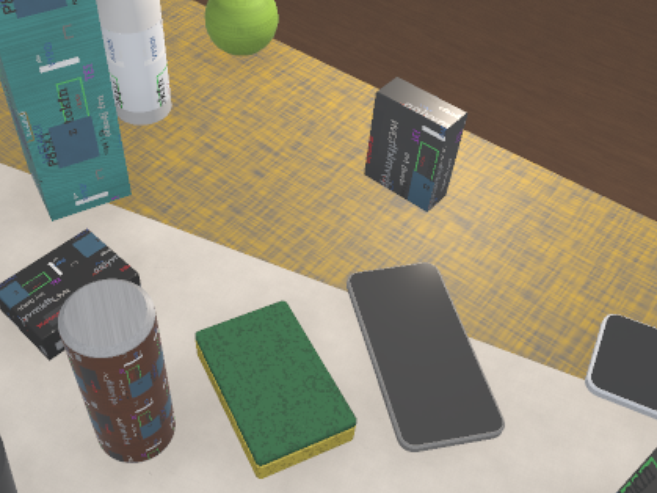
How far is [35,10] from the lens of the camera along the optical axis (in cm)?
49.3

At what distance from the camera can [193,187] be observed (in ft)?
2.167

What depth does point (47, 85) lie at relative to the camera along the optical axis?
534mm

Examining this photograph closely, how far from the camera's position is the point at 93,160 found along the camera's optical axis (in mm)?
600

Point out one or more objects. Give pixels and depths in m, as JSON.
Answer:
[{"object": "can", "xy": [119, 368], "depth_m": 0.397}]

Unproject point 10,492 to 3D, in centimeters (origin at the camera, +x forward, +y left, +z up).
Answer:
(39.9, 17.6, -13.6)

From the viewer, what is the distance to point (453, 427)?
1.678ft

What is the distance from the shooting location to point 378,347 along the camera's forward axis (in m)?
0.550

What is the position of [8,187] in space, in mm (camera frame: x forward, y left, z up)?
(644, 280, 52)

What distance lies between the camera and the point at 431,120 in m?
0.598

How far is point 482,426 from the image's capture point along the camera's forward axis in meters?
0.514

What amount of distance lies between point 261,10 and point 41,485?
0.490 m
